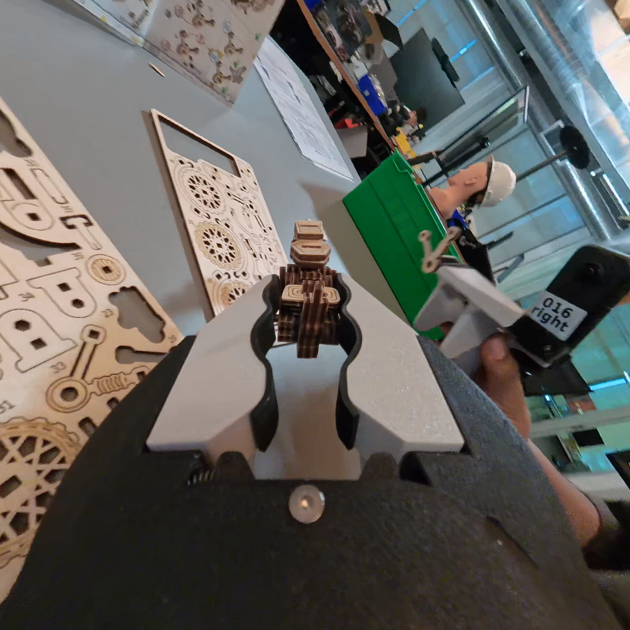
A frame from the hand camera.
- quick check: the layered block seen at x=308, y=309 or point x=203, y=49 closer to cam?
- The layered block seen at x=308, y=309
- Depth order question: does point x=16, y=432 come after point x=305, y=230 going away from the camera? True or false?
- False
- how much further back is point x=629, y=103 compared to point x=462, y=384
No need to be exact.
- 305 cm
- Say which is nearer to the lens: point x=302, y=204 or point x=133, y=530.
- Point x=133, y=530
